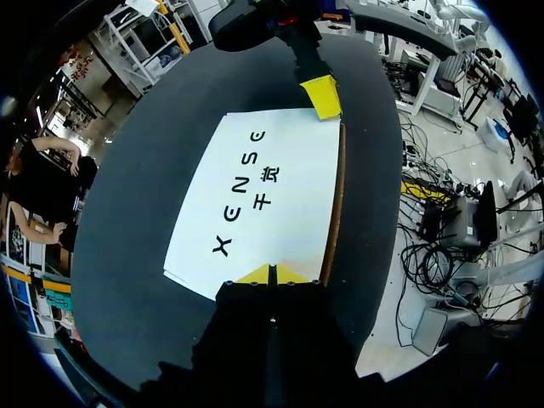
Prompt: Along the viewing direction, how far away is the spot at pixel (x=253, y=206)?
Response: The depth is 0.135 m.

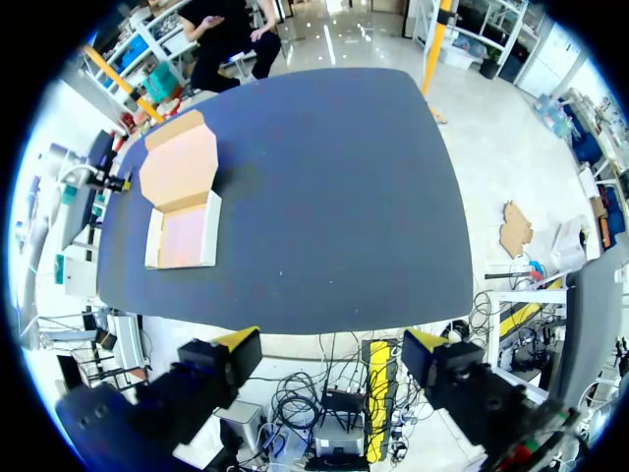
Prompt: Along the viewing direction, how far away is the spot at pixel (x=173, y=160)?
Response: The depth is 0.309 m.

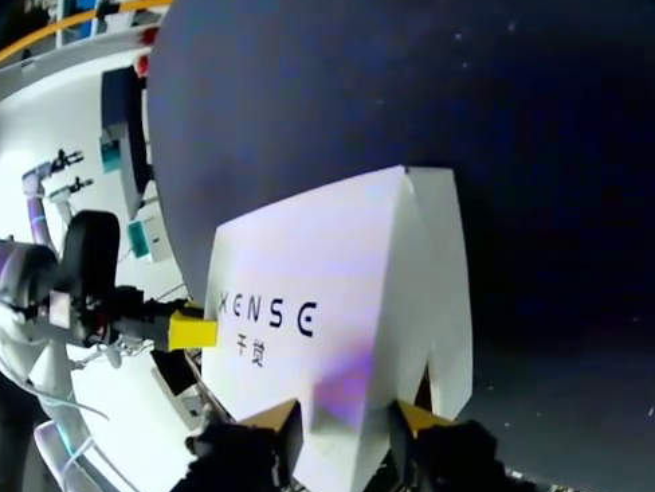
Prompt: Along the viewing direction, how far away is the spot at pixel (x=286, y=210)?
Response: The depth is 0.153 m.

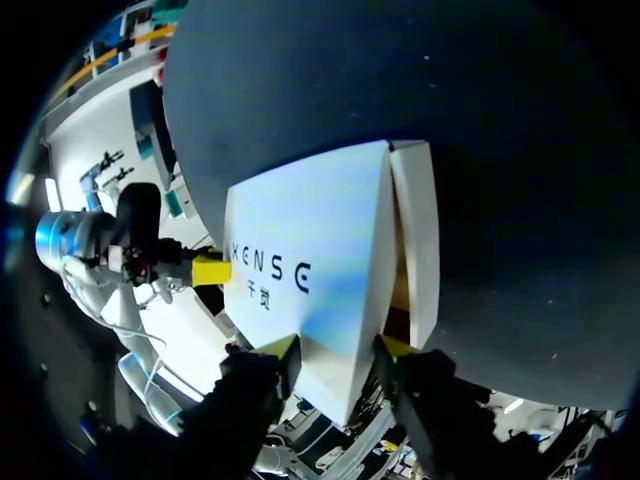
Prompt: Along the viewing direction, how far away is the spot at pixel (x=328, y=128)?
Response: The depth is 0.125 m.

